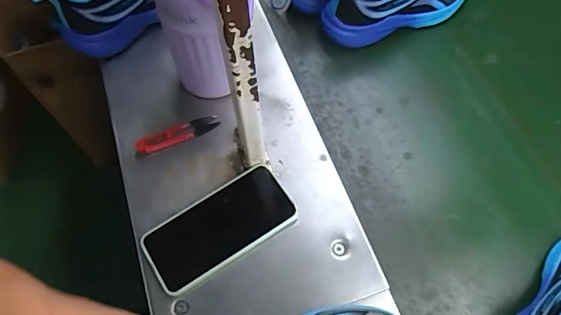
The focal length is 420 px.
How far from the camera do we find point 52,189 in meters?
1.29

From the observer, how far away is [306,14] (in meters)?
0.62

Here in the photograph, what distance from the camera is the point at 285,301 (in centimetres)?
42.6

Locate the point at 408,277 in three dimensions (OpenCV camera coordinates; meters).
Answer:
(0.138, 0.130, 0.447)

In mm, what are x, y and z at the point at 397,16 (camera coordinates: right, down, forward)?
(158, -190, 578)

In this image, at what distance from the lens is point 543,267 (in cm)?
43.9

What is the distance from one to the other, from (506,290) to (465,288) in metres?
0.04

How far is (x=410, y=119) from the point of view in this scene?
534mm

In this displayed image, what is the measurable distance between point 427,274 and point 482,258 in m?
0.06

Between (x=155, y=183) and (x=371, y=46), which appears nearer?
(x=155, y=183)

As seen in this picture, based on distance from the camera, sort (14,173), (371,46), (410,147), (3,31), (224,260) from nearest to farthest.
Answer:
(224,260) → (410,147) → (371,46) → (3,31) → (14,173)

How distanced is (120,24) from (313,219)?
0.35 metres

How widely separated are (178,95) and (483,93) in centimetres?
40.1

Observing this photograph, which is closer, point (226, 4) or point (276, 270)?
point (226, 4)

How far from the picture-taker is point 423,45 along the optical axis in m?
0.59

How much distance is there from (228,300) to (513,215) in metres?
0.33

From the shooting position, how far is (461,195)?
0.48 metres

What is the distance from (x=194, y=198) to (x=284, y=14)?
0.32 meters

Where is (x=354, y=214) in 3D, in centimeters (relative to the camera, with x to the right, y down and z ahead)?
(8.0, 6.2, 45.2)

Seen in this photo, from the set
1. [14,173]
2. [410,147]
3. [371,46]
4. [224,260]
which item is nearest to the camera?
[224,260]

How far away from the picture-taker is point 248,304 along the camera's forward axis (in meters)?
0.42

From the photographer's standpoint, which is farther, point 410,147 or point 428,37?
point 428,37

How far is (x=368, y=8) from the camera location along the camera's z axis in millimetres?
552
